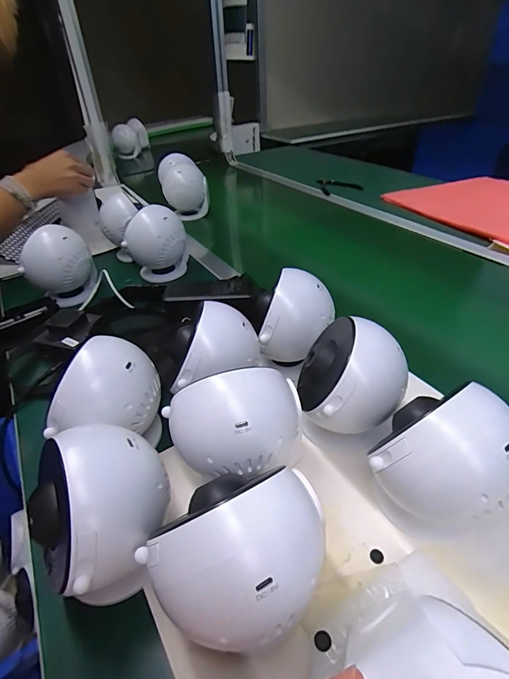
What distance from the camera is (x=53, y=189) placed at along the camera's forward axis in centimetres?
65.8

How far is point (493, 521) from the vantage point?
299mm

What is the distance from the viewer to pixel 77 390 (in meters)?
0.30

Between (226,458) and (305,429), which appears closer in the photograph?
(226,458)

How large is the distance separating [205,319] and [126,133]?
1506 millimetres

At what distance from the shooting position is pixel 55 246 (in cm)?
55.1

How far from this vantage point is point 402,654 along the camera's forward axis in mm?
151

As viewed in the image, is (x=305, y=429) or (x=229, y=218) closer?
(x=305, y=429)

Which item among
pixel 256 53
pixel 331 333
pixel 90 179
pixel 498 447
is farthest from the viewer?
pixel 256 53

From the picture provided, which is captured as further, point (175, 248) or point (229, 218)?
point (229, 218)

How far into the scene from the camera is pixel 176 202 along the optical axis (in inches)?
35.36

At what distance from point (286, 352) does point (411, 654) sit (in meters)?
0.29

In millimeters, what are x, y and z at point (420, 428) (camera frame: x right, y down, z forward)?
(112, 60, 248)

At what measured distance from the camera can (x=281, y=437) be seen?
0.923 ft

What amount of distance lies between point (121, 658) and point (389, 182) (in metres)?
1.11

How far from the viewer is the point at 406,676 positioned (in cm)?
14.4

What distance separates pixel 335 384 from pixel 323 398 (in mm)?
17

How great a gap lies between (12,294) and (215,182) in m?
0.82

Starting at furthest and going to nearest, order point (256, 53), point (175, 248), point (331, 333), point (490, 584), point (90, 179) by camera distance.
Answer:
1. point (256, 53)
2. point (90, 179)
3. point (175, 248)
4. point (331, 333)
5. point (490, 584)

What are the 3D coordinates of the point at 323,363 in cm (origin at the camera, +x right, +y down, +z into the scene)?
(6.2, 2.1, 32.9)

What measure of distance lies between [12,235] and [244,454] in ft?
2.27

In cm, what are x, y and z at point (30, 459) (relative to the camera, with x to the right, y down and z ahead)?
(-26.4, 14.1, 43.2)

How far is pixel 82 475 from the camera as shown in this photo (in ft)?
0.80
